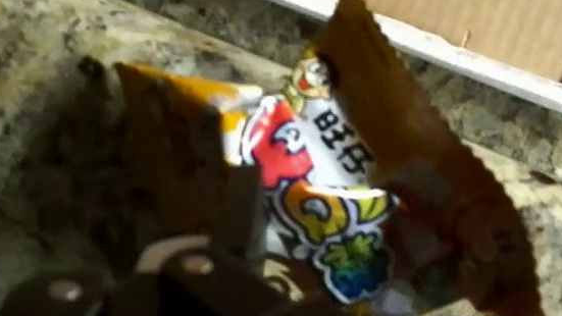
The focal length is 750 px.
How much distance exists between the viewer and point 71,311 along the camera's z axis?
10.5 cm

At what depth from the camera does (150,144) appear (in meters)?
0.197

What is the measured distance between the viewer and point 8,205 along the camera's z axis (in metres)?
0.218

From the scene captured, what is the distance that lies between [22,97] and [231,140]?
7.3cm

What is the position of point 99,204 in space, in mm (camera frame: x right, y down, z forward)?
(-50, 13, 214)

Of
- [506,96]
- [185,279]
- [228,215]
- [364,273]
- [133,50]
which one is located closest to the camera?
[185,279]

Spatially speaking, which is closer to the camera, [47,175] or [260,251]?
[260,251]

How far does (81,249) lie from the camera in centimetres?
21.7

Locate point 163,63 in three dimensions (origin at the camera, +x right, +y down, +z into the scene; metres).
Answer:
(-0.032, -0.026, 0.206)

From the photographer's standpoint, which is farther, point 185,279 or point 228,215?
point 228,215

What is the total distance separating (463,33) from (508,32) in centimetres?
1.8

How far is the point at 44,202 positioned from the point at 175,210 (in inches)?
1.70

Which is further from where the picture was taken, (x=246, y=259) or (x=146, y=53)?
(x=146, y=53)

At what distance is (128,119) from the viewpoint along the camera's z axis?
206 mm

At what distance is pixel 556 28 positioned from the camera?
29.3 centimetres

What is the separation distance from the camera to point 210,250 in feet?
0.400

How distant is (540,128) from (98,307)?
0.799 ft

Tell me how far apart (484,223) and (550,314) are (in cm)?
5.6

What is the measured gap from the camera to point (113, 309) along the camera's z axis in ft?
0.376

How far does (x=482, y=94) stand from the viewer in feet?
1.009

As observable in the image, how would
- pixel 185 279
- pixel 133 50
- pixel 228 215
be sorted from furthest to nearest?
pixel 133 50
pixel 228 215
pixel 185 279

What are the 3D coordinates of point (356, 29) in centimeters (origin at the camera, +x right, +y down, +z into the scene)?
(1.9, -3.2, 18.2)

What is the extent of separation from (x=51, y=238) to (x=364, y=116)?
98 millimetres
